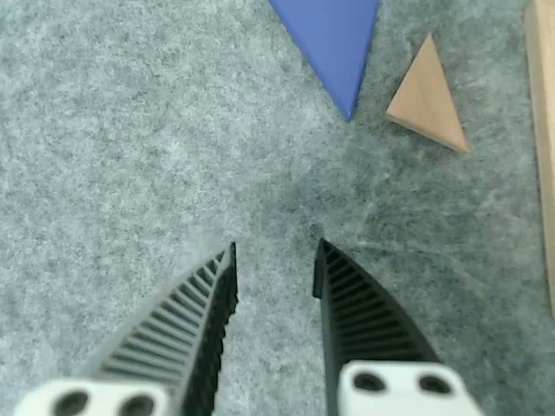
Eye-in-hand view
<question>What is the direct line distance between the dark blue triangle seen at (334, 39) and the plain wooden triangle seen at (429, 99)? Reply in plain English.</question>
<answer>I get 4.2 cm.</answer>
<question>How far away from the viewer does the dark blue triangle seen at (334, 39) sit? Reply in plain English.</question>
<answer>Roughly 14.7 cm.</answer>
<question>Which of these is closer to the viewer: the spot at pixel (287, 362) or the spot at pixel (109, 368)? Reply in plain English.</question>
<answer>The spot at pixel (109, 368), I think.</answer>
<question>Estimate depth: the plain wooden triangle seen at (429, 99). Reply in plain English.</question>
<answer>Its depth is about 14.3 cm.</answer>
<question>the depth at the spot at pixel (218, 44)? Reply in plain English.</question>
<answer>About 16.0 cm.</answer>
